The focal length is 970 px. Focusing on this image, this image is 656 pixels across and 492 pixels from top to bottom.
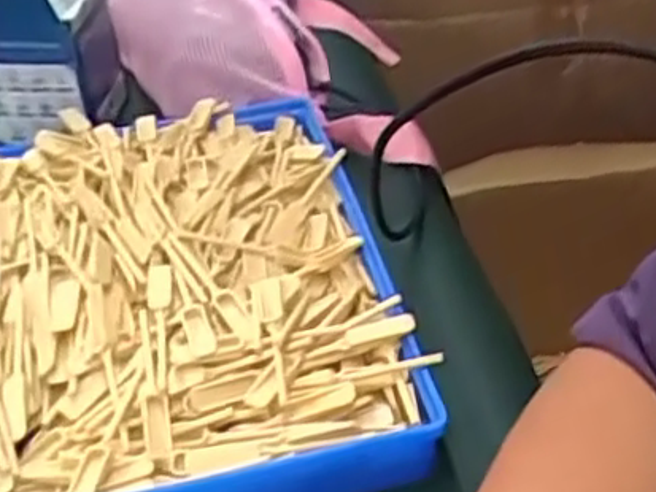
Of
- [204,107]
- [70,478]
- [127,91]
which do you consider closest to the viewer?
[70,478]

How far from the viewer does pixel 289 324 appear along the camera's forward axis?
0.49m

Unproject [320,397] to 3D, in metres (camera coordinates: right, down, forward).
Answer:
(-0.004, 0.073, 0.467)

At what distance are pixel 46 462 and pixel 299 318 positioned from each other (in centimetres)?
14.3

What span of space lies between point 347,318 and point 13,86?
0.32 meters

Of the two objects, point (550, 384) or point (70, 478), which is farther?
point (70, 478)

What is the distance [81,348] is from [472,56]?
2.574 ft

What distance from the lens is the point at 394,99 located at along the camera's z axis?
114.5cm

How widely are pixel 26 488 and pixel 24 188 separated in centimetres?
22.5

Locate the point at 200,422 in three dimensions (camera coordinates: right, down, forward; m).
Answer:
(-0.062, 0.087, 0.476)

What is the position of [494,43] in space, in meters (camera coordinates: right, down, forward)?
(0.199, -0.241, 1.161)

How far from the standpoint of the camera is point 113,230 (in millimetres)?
562

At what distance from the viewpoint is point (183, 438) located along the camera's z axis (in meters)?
0.47

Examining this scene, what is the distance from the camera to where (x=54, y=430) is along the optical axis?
48.5 centimetres

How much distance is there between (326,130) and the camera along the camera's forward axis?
0.68 metres

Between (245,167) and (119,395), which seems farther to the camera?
(245,167)

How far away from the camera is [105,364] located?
492 millimetres

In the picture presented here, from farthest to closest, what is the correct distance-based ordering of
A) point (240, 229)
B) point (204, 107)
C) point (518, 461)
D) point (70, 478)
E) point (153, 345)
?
1. point (204, 107)
2. point (240, 229)
3. point (153, 345)
4. point (70, 478)
5. point (518, 461)

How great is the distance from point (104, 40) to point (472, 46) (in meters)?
0.53

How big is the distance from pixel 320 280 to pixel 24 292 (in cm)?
16.2

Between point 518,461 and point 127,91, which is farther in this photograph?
point 127,91

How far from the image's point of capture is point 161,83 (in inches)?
29.78

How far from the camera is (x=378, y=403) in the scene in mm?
473
